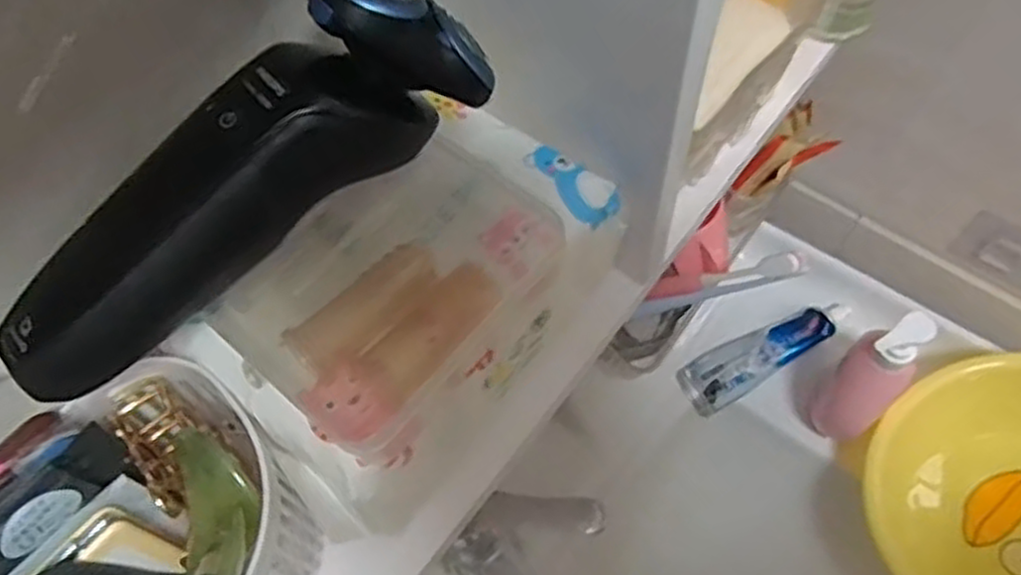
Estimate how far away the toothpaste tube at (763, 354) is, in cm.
71.0
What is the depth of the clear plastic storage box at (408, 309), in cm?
29.4
